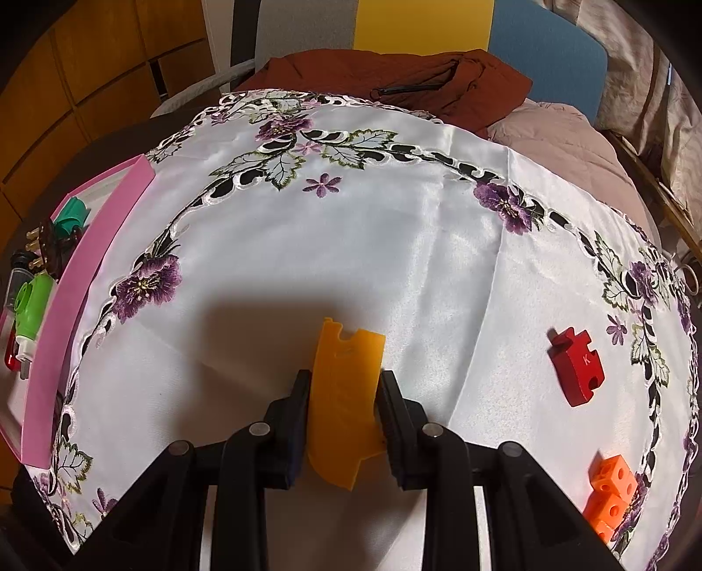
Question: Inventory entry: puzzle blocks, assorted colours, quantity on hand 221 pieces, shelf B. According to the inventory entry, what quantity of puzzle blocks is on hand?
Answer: 221 pieces

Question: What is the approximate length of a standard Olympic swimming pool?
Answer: 50 metres

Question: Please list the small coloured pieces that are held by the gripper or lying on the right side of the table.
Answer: There is a yellow-orange piece in the gripper, with a red puzzle-shaped piece and bright orange pieces on the right.

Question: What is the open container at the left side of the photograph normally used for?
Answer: It is normally used for holding and storing small items.

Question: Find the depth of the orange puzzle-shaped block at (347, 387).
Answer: Relative to the camera, the orange puzzle-shaped block at (347, 387) sits at a depth of 10.3 cm.

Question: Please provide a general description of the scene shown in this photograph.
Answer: A black two-fingered gripper holds a yellow-orange piece above a surface covered with a white cloth that has a floral border. Small coloured pieces lie to the right, and a pink-edged container of assorted items stands to the left. Folded fabrics and a panelled wooden surface are visible in the background.

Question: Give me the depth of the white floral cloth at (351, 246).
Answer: The photo places the white floral cloth at (351, 246) at a depth of 16.1 cm.

